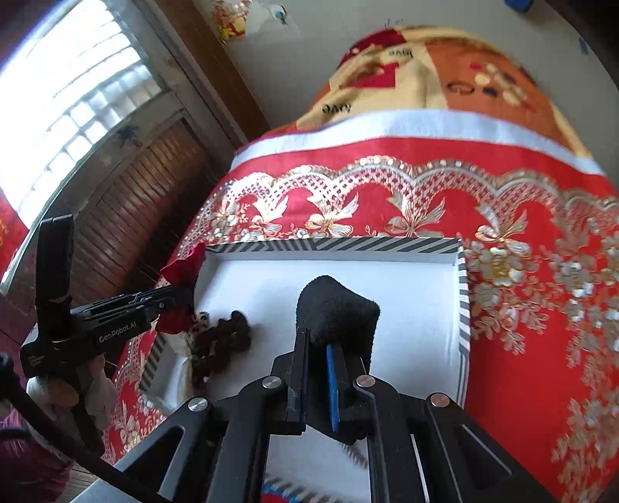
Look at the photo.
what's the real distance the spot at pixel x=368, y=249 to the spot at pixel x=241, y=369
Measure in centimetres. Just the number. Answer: 17.9
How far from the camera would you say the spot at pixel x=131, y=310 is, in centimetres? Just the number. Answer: 13.8
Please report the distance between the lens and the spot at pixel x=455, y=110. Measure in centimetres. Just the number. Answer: 22.4
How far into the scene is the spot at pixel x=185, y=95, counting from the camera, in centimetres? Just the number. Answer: 45.1
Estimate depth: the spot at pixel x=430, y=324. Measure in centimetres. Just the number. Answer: 18.5
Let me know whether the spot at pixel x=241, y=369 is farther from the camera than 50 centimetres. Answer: no
